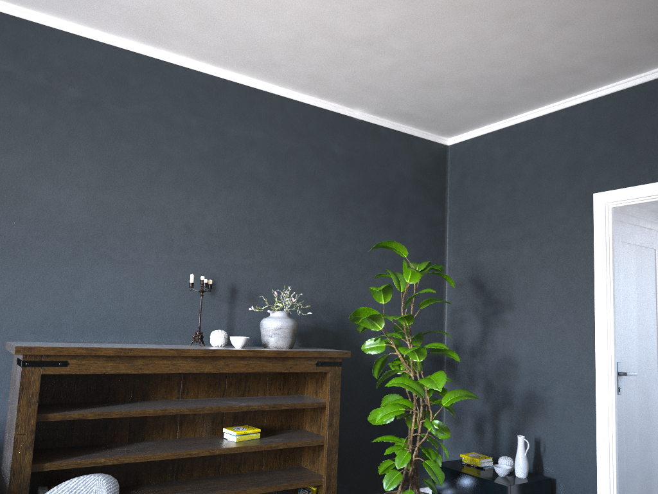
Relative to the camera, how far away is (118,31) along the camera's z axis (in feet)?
11.1

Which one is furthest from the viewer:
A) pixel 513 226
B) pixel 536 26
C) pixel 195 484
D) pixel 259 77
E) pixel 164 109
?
pixel 513 226

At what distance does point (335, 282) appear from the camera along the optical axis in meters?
4.22

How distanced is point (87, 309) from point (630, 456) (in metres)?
3.56

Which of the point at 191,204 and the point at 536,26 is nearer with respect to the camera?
the point at 536,26

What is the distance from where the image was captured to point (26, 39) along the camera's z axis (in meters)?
3.17

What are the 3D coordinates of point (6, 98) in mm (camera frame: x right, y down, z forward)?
(-1754, -858, 3096)

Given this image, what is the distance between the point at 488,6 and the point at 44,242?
106 inches

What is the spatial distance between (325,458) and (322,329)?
922 mm

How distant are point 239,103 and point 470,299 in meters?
2.36

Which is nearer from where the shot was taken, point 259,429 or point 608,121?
point 259,429

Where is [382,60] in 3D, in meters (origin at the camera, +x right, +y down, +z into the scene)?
(0.34, -1.23, 3.59)

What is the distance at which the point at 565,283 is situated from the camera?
12.9 ft

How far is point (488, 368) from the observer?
14.4 ft

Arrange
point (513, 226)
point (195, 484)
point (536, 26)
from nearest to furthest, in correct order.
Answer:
point (536, 26), point (195, 484), point (513, 226)

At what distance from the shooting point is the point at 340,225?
14.1 ft

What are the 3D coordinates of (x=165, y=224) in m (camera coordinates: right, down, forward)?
(-1.02, -0.19, 3.54)

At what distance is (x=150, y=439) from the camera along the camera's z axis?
3.34 meters

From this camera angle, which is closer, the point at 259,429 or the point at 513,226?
the point at 259,429

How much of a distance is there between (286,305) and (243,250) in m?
0.49

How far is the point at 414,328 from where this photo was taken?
463 cm

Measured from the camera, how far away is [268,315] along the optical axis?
12.8 feet

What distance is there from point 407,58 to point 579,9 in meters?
1.01
